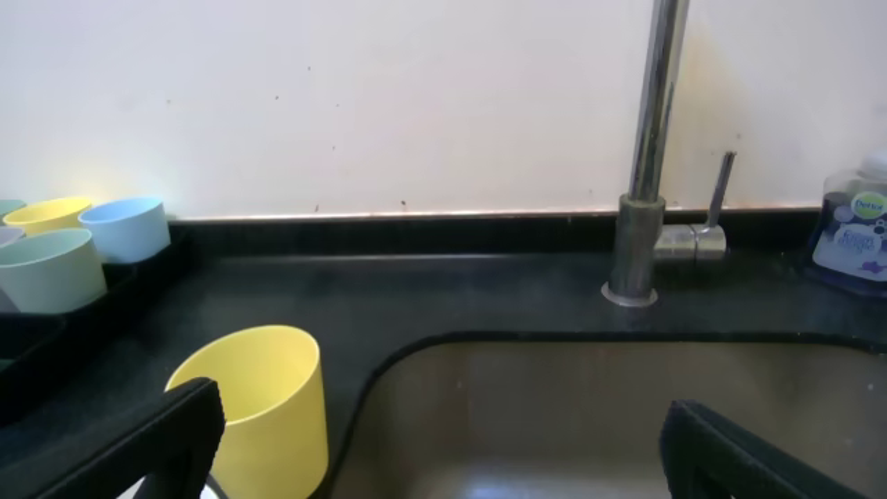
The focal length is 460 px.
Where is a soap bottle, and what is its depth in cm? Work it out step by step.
Pixel: (853, 228)
Opposite edges: (848, 171), (848, 283)
Apparent size = 283 - 171 = 112 px
True size ≈ 11.2 cm
Distance = focal length × true size / apparent size = 460 × 11.2 / 112 = 46.0 cm
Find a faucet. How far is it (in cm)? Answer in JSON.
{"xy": [645, 153], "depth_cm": 38.7}
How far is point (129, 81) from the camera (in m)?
0.491
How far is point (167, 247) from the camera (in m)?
0.502
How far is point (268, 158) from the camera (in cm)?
51.4
